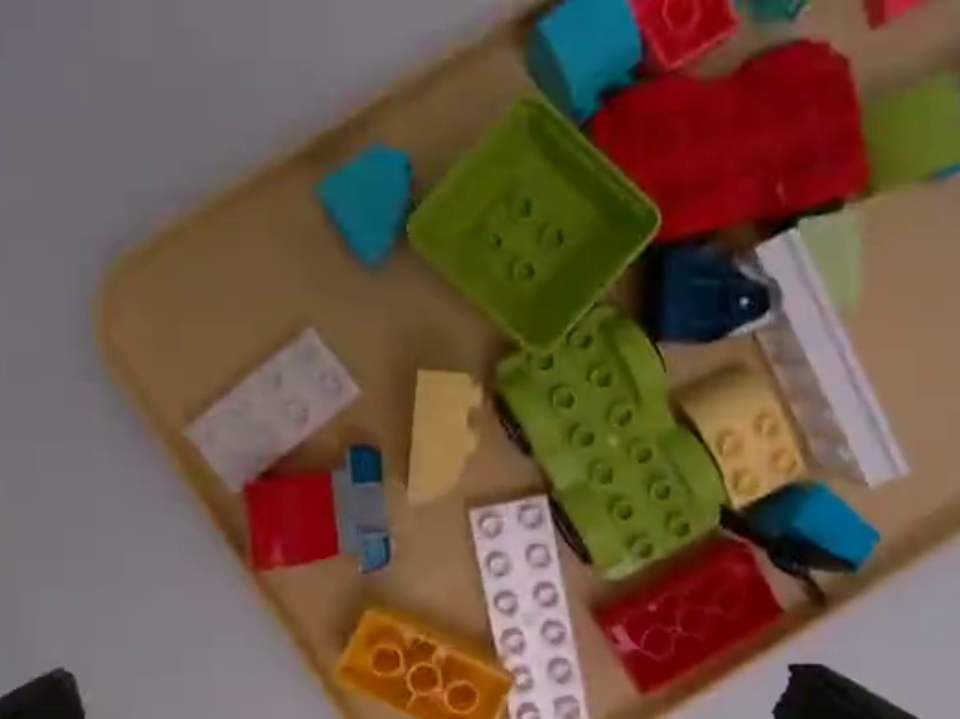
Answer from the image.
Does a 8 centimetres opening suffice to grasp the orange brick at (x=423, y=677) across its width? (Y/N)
Y.

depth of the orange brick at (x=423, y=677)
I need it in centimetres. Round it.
28 centimetres from the camera.

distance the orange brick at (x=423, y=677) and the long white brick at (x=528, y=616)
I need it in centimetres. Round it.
~5 centimetres

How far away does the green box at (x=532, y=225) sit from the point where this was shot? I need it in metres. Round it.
Looks like 0.26 metres.

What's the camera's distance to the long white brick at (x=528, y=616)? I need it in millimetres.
Somewhere near 286 millimetres.

